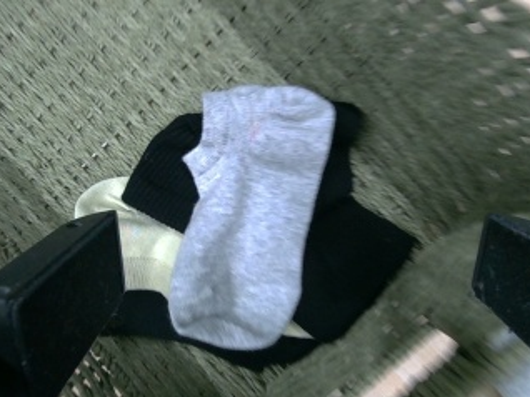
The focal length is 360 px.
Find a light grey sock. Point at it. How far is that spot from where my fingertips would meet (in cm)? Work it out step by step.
Where the fingertips would meet: at (294, 227), depth: about 11.2 cm
Light grey sock: at (255, 162), depth: about 18.9 cm
Forward = object depth - fingertip depth = 18.9 - 11.2 = 7.7 cm
Right of the fingertips: about -1.4 cm
Down from the fingertips: about -2.8 cm
Straight-line distance = sqrt(forward^2 + right^2 + down^2) = sqrt(7.7^2 + (-1.4)^2 + (-2.8)^2) = 8.3 cm
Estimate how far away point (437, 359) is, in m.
0.13
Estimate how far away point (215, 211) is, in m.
0.18
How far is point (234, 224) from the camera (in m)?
0.19
